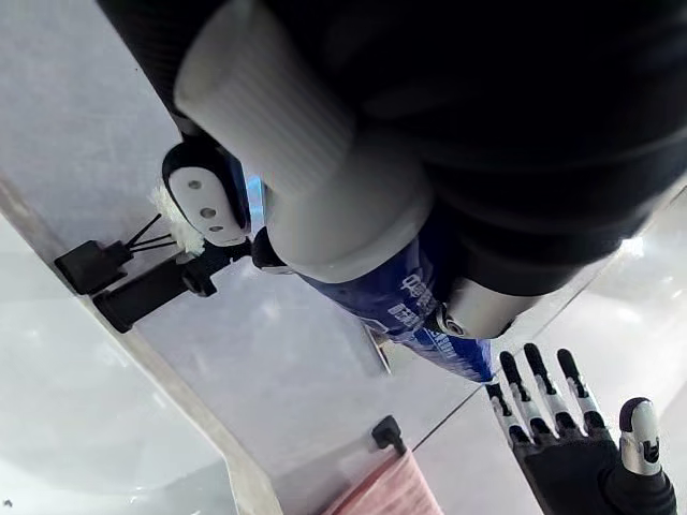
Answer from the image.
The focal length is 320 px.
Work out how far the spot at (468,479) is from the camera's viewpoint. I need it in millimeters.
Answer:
721 millimeters
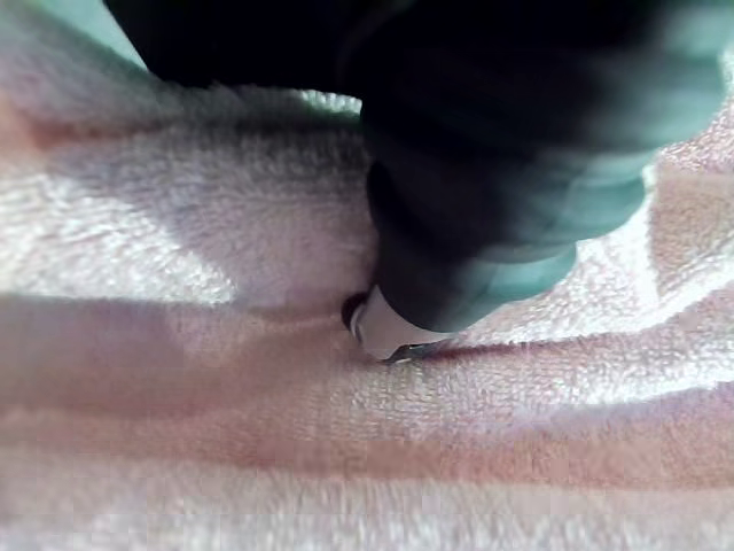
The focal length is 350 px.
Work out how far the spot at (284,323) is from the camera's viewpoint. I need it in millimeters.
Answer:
118 millimeters
